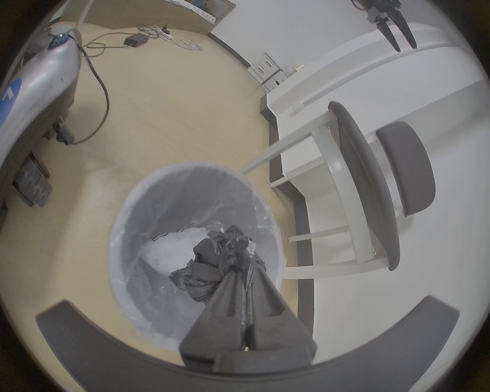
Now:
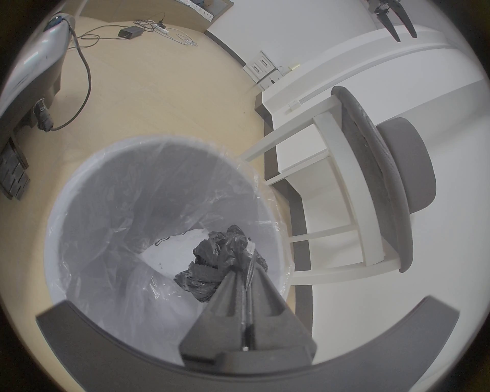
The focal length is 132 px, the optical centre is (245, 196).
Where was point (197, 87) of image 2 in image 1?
[204, 93]
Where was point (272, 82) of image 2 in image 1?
[277, 83]
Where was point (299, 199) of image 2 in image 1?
[303, 200]
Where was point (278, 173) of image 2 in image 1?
[282, 175]
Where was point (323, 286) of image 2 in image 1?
[323, 280]
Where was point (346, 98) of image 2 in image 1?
[341, 114]
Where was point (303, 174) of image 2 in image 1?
[306, 177]
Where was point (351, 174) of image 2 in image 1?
[343, 182]
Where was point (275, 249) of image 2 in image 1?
[275, 246]
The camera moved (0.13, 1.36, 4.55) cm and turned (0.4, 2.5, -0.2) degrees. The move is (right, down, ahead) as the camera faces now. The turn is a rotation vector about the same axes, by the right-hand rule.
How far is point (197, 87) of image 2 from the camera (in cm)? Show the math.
Same point in image 1: (204, 93)
Lens distortion: too large to triangulate
Depth ≈ 57.6 cm
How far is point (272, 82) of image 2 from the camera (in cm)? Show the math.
Same point in image 1: (277, 83)
Lens distortion: too large to triangulate
Depth ≈ 183.5 cm
